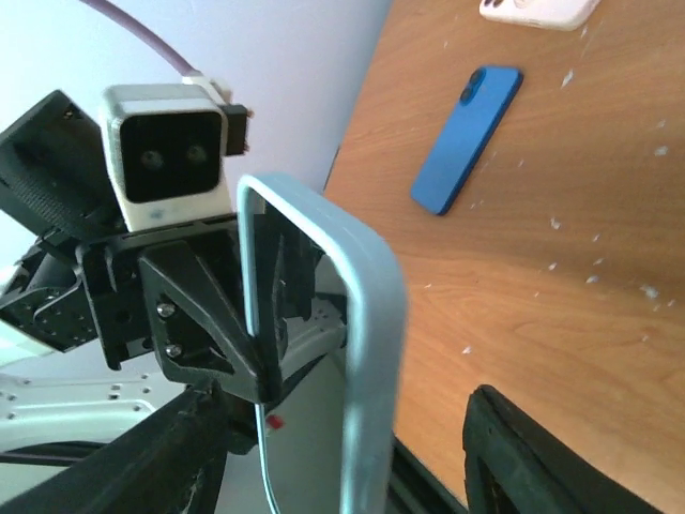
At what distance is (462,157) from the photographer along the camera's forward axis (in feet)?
1.288

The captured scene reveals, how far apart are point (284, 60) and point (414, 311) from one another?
0.537 meters

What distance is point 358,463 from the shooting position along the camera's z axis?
0.092 metres

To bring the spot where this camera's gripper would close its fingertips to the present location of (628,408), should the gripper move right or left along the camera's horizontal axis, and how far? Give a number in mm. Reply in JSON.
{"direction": "right", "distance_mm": 149}

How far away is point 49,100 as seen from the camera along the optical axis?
8.02 inches

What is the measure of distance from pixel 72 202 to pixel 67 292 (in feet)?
0.232

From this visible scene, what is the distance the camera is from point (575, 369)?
9.75 inches

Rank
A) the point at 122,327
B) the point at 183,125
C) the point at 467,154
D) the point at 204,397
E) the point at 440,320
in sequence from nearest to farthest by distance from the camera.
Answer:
the point at 204,397, the point at 183,125, the point at 122,327, the point at 440,320, the point at 467,154

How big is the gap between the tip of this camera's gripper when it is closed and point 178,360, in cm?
12.0

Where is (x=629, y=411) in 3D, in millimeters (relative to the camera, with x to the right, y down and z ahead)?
(150, 82, 216)

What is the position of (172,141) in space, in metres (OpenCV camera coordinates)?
(-0.068, -0.045, 0.167)

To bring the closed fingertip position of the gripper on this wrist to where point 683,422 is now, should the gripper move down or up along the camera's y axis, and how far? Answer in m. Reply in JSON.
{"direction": "down", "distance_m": 0.047}

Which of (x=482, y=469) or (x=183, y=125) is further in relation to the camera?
(x=183, y=125)

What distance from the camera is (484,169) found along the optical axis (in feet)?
1.223

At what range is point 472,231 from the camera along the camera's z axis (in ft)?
1.187

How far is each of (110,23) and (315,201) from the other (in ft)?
2.297

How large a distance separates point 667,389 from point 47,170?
1.075 feet

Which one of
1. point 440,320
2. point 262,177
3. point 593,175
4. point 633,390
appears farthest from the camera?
point 440,320

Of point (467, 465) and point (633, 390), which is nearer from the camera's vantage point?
point (467, 465)

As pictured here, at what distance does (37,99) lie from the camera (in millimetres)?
595

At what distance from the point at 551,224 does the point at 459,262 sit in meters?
0.088

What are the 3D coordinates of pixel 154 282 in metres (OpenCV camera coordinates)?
(-0.078, 0.011, 0.174)

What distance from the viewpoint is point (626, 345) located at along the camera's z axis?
22.7 cm

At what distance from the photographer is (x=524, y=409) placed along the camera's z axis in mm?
268

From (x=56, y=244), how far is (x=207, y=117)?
0.496 feet

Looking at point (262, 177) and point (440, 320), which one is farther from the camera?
point (440, 320)

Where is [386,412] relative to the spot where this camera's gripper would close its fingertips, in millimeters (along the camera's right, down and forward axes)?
(8, 1, -8)
